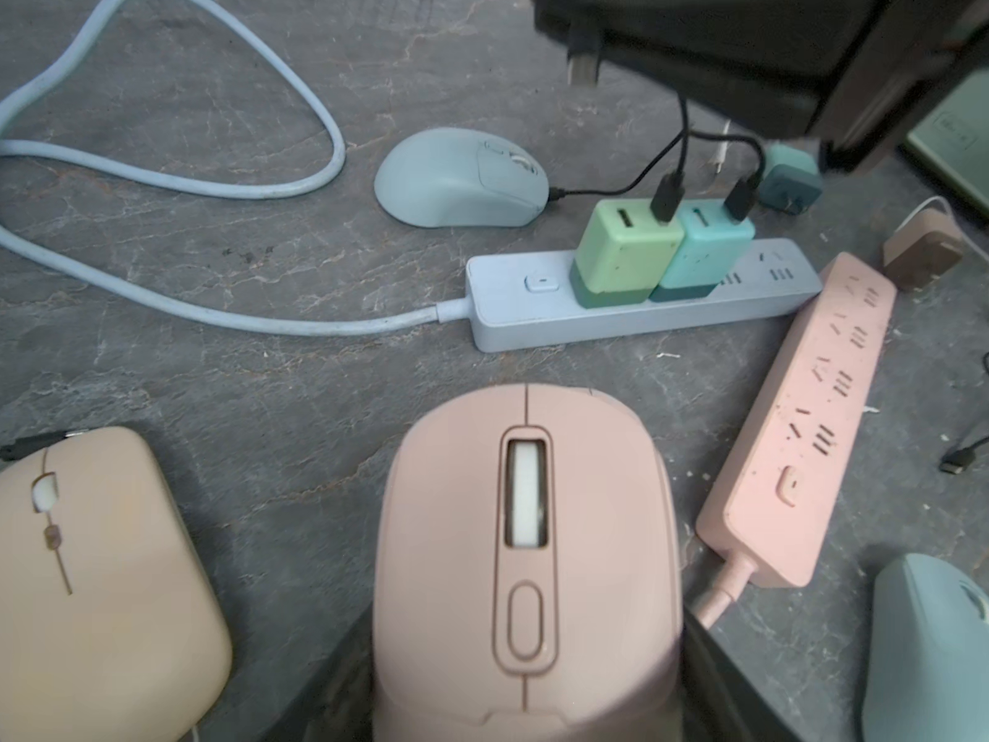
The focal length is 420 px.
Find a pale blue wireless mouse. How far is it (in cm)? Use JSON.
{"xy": [460, 180], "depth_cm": 24.4}
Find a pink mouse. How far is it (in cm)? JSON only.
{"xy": [525, 546], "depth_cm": 7.3}
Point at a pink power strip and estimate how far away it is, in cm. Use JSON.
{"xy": [814, 411], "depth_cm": 22.0}
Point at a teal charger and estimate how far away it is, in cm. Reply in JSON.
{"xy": [704, 247], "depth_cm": 20.0}
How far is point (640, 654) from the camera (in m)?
0.068
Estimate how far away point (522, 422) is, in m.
0.084
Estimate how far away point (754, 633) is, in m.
0.191
